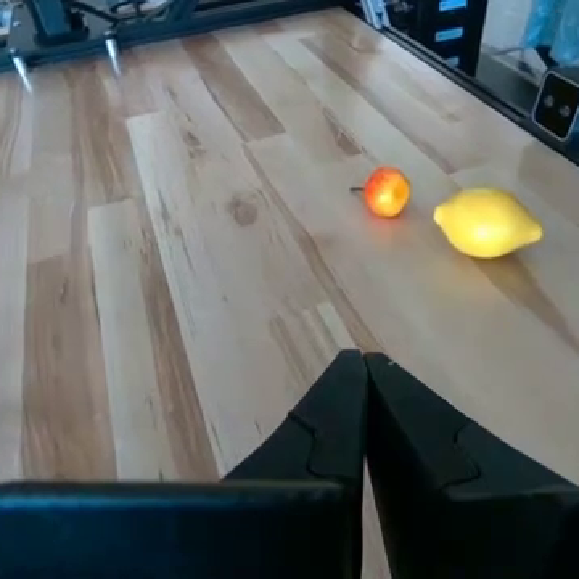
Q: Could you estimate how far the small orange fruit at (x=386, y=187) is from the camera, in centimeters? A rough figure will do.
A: 35 cm or so.
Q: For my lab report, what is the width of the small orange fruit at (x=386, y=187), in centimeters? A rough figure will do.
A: About 3 cm.
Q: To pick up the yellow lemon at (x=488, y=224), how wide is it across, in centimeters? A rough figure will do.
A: I'd put it at 5 cm.
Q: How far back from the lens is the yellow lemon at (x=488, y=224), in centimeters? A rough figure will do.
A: Roughly 31 cm.
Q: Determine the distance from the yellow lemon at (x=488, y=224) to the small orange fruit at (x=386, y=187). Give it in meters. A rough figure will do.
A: ~0.08 m
